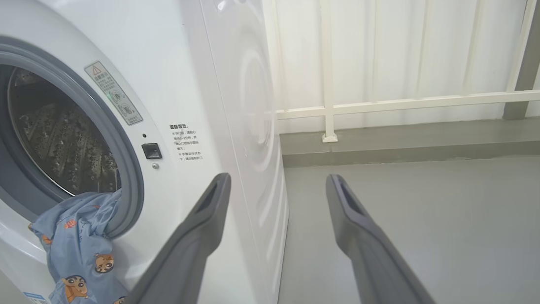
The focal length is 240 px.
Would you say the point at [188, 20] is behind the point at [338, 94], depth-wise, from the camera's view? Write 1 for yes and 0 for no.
0

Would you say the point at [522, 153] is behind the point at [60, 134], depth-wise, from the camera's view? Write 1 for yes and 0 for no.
1

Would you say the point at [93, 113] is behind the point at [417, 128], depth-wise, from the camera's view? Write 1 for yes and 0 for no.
0

